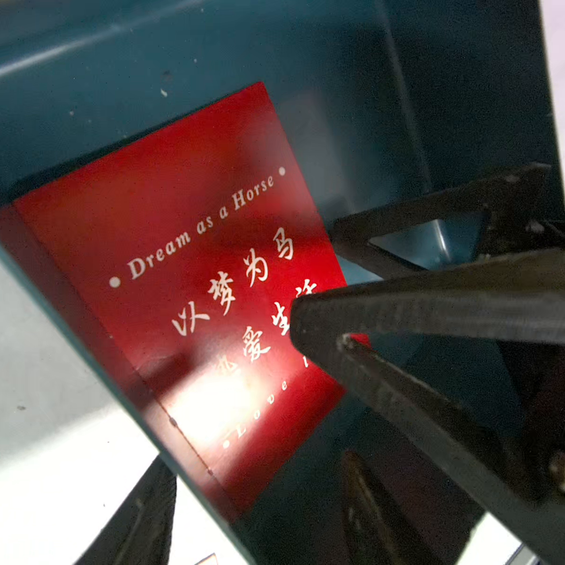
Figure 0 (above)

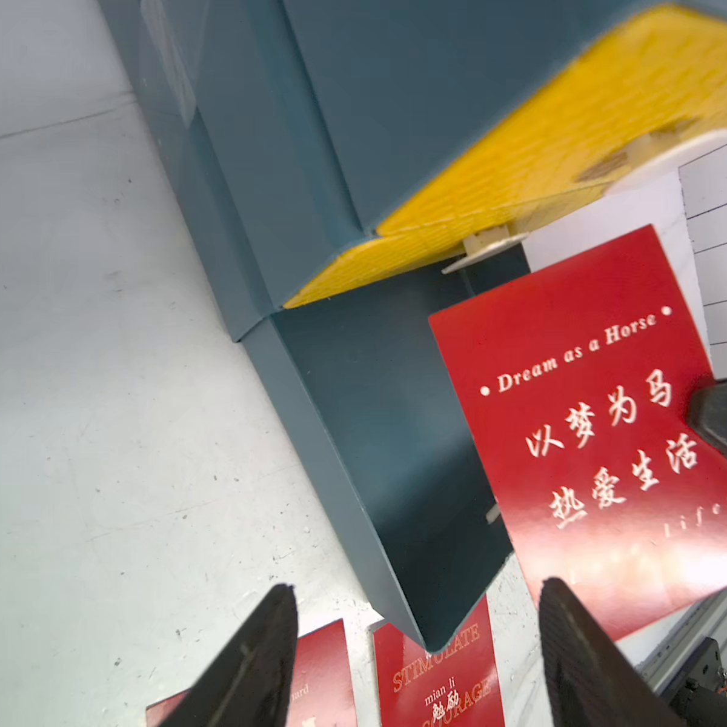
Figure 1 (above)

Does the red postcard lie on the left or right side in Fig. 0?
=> Left.
